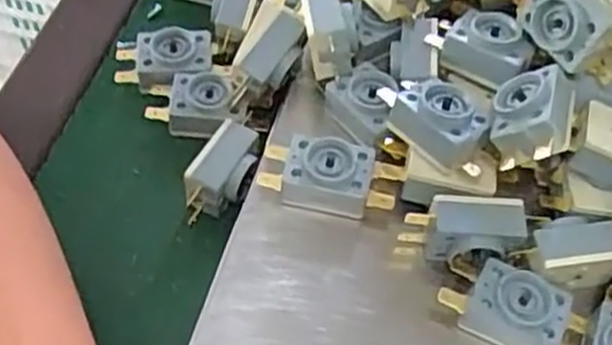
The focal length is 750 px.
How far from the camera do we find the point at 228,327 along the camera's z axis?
0.296 metres

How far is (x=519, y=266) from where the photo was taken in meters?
0.293

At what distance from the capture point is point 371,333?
295mm

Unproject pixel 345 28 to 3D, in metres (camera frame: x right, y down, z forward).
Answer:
(0.017, -0.063, 0.329)

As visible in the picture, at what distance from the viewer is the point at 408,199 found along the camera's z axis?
317 mm

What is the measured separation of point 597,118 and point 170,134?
195 mm

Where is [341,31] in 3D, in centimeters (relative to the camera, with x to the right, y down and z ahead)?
(1.5, -6.1, 32.6)

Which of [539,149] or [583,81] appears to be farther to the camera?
[583,81]

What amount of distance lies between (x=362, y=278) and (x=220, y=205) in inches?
3.02

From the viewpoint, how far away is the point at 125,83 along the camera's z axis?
38.5 cm

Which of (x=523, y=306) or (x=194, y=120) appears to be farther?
(x=194, y=120)

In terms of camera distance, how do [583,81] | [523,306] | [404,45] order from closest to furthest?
[523,306] → [583,81] → [404,45]

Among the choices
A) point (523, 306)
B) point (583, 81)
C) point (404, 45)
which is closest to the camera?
point (523, 306)

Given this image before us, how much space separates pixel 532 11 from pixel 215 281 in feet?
0.572

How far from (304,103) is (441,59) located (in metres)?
0.068

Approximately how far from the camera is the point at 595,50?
12.10 inches

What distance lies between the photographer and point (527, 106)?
0.290 metres

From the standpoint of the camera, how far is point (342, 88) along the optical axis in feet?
1.116

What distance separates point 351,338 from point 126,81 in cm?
17.9

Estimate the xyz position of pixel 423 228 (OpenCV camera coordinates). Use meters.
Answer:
(0.048, 0.023, 0.305)

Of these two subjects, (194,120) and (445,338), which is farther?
(194,120)

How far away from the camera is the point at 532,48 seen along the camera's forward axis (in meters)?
0.321

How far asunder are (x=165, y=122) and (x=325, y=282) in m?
0.119
